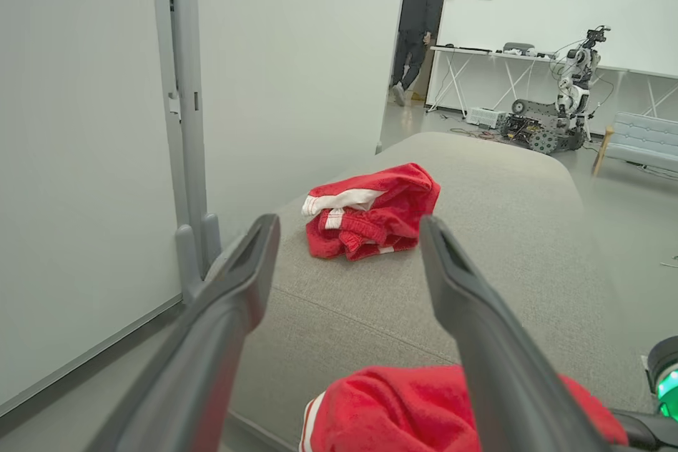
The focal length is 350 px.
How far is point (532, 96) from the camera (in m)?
3.457
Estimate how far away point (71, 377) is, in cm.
62.7
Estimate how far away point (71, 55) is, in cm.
45.7
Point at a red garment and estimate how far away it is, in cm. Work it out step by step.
Pixel: (365, 208)
Endpoints: (307, 226), (436, 200)
Size in the image = sqrt((436 - 307)^2 + (226 - 200)^2) = 132 px
Physical size ≈ 17.0 cm
Distance from the camera = focal length * physical size / size in the image = 350 * 17.0 / 132 = 45.1 cm
